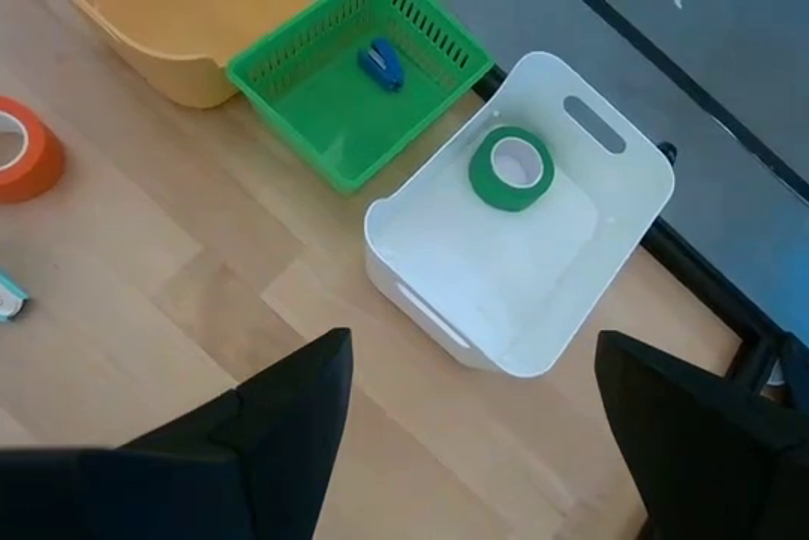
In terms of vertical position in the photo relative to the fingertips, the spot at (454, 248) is further up.
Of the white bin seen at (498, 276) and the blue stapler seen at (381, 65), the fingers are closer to the white bin.
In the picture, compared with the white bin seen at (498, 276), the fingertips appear lower.
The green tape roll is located 28.6cm from the end effector's fingertips.
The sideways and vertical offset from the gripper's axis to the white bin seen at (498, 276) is 3.8cm to the right and 8.0cm down.
